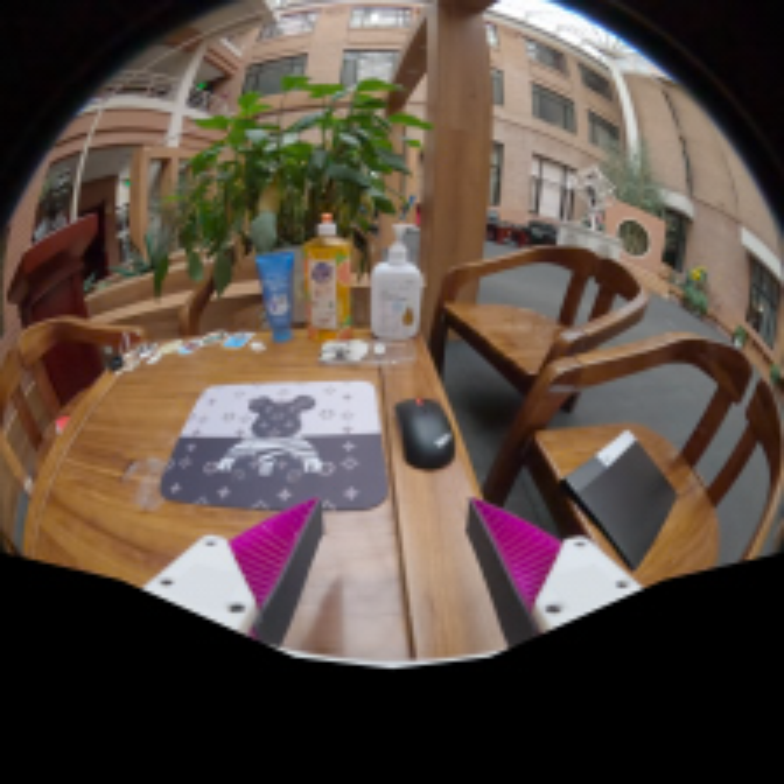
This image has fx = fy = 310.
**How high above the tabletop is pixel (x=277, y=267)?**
5.3 inches

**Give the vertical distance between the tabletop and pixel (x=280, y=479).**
0.0 inches

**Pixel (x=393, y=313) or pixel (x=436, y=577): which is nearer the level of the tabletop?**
pixel (x=436, y=577)

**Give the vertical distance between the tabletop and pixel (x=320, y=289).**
3.8 inches

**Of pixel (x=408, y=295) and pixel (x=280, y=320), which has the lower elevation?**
pixel (x=280, y=320)

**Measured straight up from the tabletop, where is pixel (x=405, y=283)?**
4.2 inches

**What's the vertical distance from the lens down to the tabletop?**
9.5 inches

